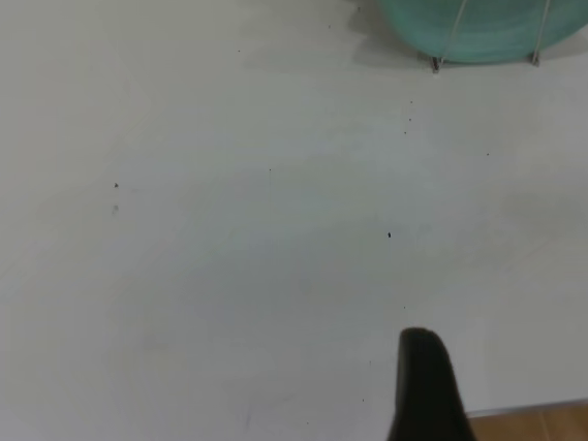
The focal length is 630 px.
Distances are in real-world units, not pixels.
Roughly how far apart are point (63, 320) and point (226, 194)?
147 millimetres

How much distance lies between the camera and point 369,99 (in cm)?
52.5

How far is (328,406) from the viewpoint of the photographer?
412 millimetres

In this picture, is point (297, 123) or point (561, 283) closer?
point (561, 283)

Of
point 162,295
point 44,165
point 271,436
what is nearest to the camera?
point 271,436

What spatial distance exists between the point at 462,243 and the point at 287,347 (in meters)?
0.15

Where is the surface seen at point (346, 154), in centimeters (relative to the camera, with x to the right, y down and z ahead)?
(4.2, -5.3, 50.1)

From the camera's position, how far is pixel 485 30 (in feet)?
1.69

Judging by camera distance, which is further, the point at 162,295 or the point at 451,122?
the point at 451,122

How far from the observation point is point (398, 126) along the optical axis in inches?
20.11

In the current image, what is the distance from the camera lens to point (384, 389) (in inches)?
16.32

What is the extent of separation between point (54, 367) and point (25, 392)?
0.077ft

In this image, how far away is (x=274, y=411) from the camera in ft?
1.35

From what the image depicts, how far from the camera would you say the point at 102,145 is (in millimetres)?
515

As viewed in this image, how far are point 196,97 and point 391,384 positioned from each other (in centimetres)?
28.2

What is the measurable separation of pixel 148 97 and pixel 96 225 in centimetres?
12.2

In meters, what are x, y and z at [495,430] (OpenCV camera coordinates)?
(0.129, 0.135, 0.405)

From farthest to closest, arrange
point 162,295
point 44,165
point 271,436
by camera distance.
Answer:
point 44,165 > point 162,295 > point 271,436

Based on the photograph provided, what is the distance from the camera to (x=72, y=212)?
488mm

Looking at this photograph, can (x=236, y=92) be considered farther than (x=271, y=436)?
Yes

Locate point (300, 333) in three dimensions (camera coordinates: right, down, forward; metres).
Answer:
(0.004, 0.078, 0.435)

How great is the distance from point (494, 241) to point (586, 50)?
204 millimetres

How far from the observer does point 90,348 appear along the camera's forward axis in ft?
1.44
